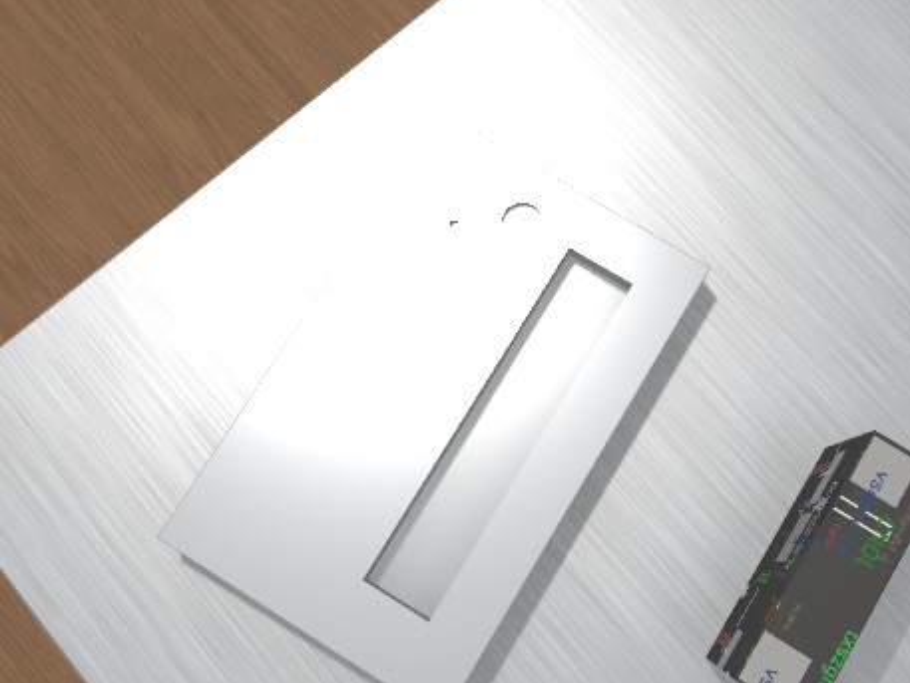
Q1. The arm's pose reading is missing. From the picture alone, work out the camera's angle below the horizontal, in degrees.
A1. roughly 78°

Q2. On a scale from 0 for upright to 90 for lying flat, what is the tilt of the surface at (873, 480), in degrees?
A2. roughly 90°

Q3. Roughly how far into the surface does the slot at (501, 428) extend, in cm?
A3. roughly 1.3 cm

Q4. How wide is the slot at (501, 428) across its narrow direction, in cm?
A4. roughly 3.2 cm

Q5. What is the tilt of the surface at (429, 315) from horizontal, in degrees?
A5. roughly 0°

